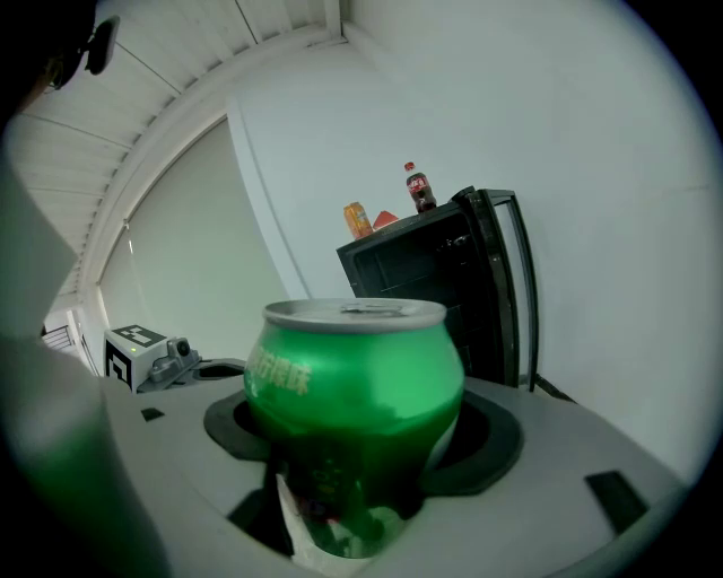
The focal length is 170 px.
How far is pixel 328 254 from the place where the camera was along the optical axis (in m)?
0.808

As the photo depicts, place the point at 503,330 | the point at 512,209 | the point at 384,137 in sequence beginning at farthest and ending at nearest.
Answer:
the point at 384,137
the point at 512,209
the point at 503,330

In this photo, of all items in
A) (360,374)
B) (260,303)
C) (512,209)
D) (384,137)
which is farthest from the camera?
(260,303)

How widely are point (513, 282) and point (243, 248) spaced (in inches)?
45.70

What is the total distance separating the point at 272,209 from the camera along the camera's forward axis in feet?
2.603

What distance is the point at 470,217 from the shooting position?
1.196ft

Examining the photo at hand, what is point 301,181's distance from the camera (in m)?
0.756

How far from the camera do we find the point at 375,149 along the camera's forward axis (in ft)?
2.269

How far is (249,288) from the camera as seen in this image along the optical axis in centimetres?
87.5

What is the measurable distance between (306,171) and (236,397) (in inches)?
37.97

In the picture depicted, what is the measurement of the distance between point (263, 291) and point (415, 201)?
33.70 inches

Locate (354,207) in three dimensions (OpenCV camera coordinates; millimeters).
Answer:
(-23, -246, 488)

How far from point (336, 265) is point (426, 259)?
416 millimetres

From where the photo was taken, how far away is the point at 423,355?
0.065 meters

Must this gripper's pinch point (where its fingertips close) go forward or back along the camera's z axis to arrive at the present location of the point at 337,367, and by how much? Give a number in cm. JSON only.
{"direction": "back", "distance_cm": 5.0}

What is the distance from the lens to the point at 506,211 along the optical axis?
0.488 metres

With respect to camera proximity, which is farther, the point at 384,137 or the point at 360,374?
the point at 384,137

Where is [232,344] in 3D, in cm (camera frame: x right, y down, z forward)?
(-88.5, 38.7, 97.2)

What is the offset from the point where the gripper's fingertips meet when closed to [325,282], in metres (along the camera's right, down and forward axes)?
(-0.170, -0.080, 0.727)

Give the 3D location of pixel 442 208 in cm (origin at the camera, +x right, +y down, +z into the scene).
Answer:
(20.2, -20.1, 38.2)

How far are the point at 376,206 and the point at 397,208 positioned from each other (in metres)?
0.095

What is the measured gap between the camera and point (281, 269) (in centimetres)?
82.7

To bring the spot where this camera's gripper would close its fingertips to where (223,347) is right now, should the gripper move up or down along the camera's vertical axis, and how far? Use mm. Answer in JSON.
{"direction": "down", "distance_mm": 365}

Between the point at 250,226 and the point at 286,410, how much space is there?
1.025 metres

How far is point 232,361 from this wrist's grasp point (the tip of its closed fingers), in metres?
0.174

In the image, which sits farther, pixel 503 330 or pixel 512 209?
pixel 512 209

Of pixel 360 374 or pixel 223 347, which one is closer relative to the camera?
pixel 360 374
